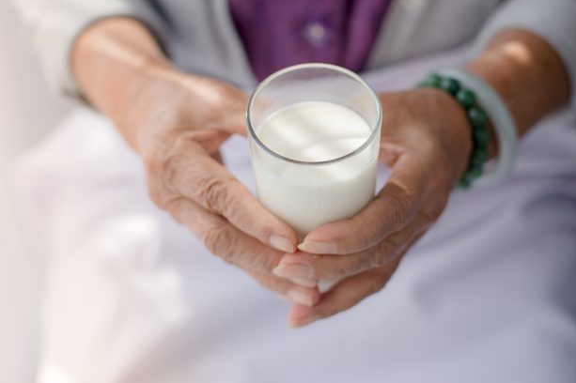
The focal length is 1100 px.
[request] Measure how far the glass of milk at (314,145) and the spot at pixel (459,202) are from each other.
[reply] 22.0 cm.
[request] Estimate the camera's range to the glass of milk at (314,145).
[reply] 56.7 cm.
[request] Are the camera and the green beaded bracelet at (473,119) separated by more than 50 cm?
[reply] Yes.
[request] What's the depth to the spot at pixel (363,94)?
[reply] 57.2 cm.
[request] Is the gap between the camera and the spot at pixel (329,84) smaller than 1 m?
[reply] Yes.
